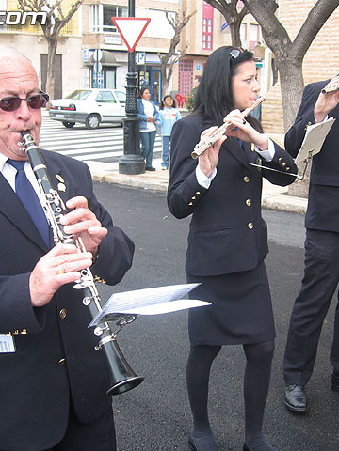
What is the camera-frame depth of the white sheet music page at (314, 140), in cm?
313.7
